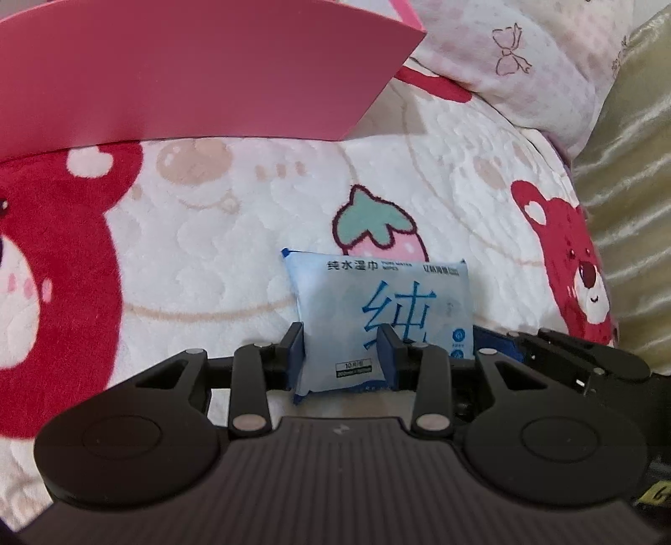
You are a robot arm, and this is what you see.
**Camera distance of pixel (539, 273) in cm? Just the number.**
26.0

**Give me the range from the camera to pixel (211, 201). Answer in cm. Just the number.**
16.9

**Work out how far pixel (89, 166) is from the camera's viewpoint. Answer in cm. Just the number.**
14.0

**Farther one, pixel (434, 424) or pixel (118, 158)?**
pixel (118, 158)

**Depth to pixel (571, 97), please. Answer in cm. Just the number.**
30.7

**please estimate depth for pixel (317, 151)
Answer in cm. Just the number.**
21.0

